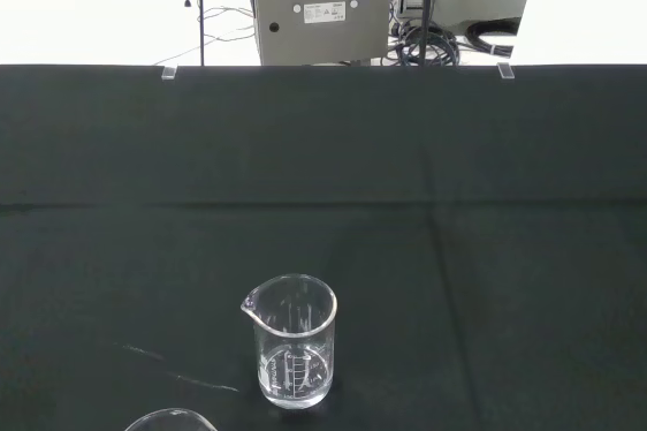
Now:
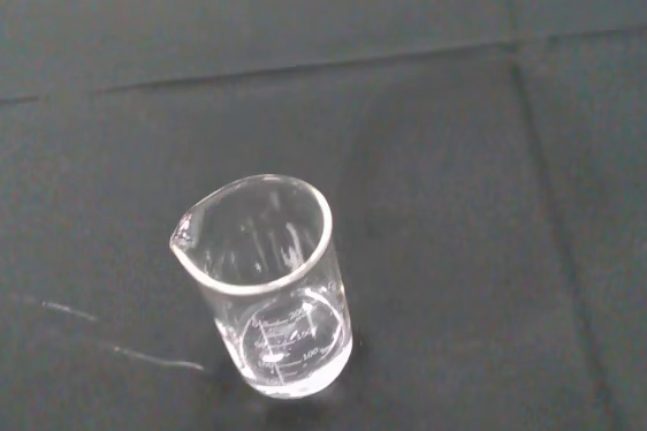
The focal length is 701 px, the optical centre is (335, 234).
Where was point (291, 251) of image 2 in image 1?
[306, 321]
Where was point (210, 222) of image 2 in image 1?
[263, 297]
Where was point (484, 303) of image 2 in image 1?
[411, 361]
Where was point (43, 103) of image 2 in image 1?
[106, 209]
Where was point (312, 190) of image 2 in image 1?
[325, 284]
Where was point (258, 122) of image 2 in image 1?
[264, 238]
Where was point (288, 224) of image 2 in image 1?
[308, 304]
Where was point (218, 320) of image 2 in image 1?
[265, 355]
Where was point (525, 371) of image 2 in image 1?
[434, 400]
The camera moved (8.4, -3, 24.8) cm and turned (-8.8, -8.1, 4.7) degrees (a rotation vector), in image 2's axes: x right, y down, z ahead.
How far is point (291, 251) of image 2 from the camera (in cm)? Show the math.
Same point in image 1: (306, 321)
Lens distortion: small
With the camera's turn undone = (306, 321) rotated by (8.8, 8.1, -4.7) degrees = (408, 211)
Shift in x = 408 - 291 = 117 px
Pixels from centre = 408 - 335 = 73 px
Depth = (focal length * move right - pixels from centre * move ahead) / shift = (701 * 8.4 - 73 * 24.8) / 117 = (5888.4 - 1810.4) / 117 = 4078 / 117 = 34.9 cm
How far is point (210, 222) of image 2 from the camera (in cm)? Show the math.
Same point in image 1: (263, 297)
Lens distortion: small
With the camera's turn undone = (263, 297) rotated by (8.8, 8.1, -4.7) degrees = (363, 191)
Shift in x = 363 - 210 = 153 px
Pixels from centre = 363 - 335 = 28 px
Depth = (focal length * move right - pixels from centre * move ahead) / shift = (701 * 8.4 - 28 * 24.8) / 153 = (5888.4 - 694.4) / 153 = 5194 / 153 = 33.9 cm
